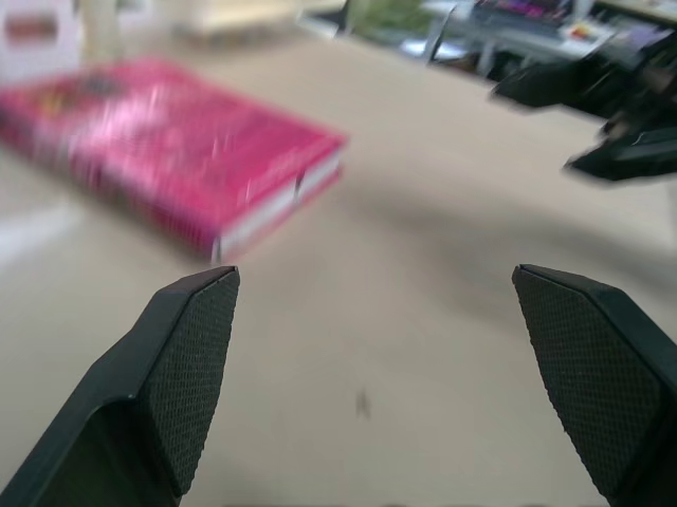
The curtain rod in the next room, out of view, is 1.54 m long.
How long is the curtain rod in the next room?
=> The curtain rod in the next room is 1.54 m long.
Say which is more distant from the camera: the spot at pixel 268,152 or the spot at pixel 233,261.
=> spot at pixel 268,152
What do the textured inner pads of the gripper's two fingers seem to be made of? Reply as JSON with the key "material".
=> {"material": "rubber"}
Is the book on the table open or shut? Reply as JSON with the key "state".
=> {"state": "shut"}
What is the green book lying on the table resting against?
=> The book is pink, not green, and it just lies flat on the table.
